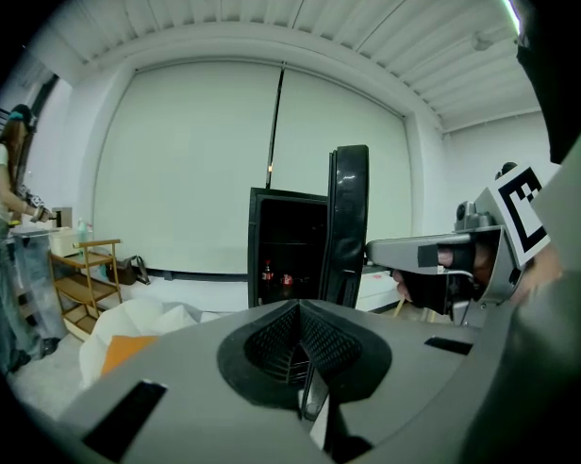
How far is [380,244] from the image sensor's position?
13.5cm

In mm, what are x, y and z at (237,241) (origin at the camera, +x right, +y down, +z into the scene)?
(-410, 76, 1059)

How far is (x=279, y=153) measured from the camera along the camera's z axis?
42.48 inches

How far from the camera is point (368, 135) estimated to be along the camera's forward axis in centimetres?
123.5

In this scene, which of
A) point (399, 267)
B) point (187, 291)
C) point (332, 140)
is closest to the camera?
point (399, 267)

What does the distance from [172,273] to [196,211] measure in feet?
1.950

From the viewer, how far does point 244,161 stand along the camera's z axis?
1.003m

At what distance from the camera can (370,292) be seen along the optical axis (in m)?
1.181

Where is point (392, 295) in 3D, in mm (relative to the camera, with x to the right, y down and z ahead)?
(1065, 671, 1219)

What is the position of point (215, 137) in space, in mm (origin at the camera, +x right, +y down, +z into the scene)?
(-585, -733, 914)

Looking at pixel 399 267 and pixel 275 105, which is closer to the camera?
pixel 399 267

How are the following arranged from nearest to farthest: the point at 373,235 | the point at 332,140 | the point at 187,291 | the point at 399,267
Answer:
the point at 399,267 < the point at 187,291 < the point at 332,140 < the point at 373,235

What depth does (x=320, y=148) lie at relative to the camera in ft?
3.749

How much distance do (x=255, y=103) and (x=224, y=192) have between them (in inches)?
32.42

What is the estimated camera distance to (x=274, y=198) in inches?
16.62

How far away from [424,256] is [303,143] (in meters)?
1.282

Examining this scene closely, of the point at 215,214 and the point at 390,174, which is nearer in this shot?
the point at 215,214

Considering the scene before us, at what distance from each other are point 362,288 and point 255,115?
6.024 feet

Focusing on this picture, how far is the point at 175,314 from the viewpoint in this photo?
2.094 feet

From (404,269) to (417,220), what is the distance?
1.892 meters

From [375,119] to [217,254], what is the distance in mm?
2169

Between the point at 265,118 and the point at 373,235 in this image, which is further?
the point at 373,235

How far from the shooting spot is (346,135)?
118.4 centimetres
